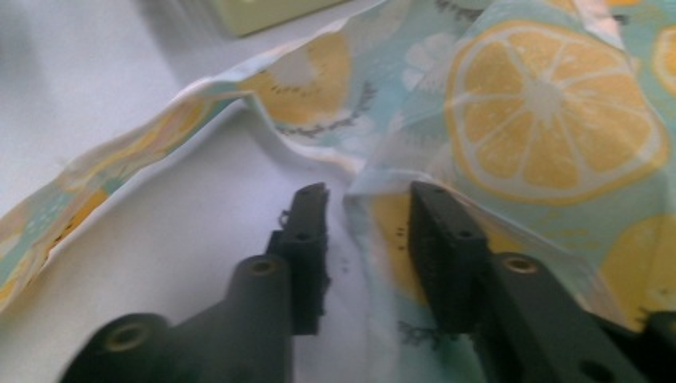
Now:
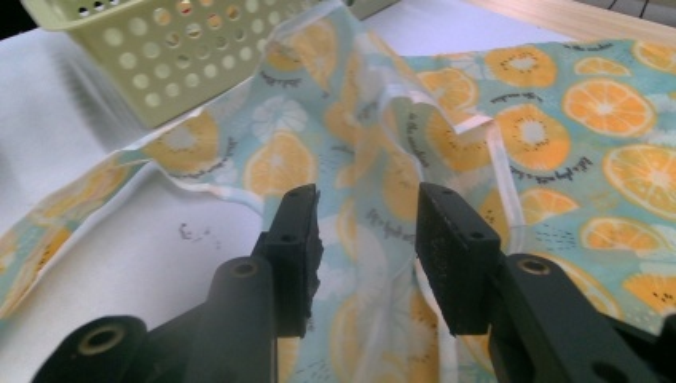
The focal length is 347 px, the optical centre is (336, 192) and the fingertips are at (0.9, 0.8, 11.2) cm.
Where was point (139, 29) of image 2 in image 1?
out of view
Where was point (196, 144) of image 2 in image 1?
[315, 82]
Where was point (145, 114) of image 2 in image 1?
[234, 14]
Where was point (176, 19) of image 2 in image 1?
out of view
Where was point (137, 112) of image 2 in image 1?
[222, 10]
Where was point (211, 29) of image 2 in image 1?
out of view
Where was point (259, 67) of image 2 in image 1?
out of view
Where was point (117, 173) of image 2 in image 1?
[193, 109]
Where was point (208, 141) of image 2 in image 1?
[332, 80]
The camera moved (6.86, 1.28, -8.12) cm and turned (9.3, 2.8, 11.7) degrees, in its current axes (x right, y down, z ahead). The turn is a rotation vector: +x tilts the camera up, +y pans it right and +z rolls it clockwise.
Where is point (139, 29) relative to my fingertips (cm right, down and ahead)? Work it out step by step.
Same point in image 1: out of view, so can't triangulate
Depth by eye ~ 20.3 cm
Right of the camera ~ -11.7 cm
Down from the camera ~ -9.6 cm
From the fingertips = (right, down, depth) - fingertips = (-11.7, -9.6, 20.3) - (0.9, 0.8, 11.2) = (-12.6, -10.4, 9.1) cm
Between the fingers? no
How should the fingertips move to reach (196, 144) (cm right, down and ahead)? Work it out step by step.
Same point in image 1: (315, 82)
Lens distortion: small
Corrected for the turn = (315, 82) rotated by (-9.3, -2.8, -11.7) degrees = (283, 149)
Disparity in x = 283 - 196 = 87 px
Pixels from centre = 283 - 336 = -53 px
Depth = (focal length * move right - pixels from centre * move ahead) / disparity = (347 * 6.86 - (-53) * (-8.12)) / 87 = (2380.42 - 430.36) / 87 = 1950.06 / 87 = 22.4 cm
Right of the camera = (x - centre x) * depth / focal length = (196 - 336) * 22.4 / 347 = -9.0 cm
Down from the camera = (y - centre y) * depth / focal length = (144 - 192) * 22.4 / 347 = -3.1 cm
From the fingertips = (right, down, depth) - fingertips = (-9.0, -3.1, 22.4) - (0.9, 0.8, 11.2) = (-9.9, -3.9, 11.2) cm
Between the fingers? no
